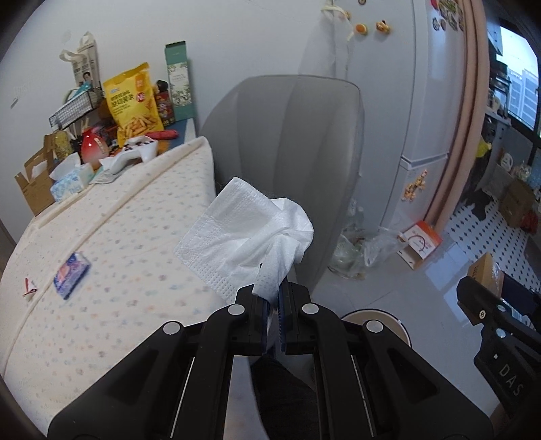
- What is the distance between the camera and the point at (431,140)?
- 25.6 inches
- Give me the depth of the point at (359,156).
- 12.6 inches
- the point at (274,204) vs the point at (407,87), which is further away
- the point at (407,87)
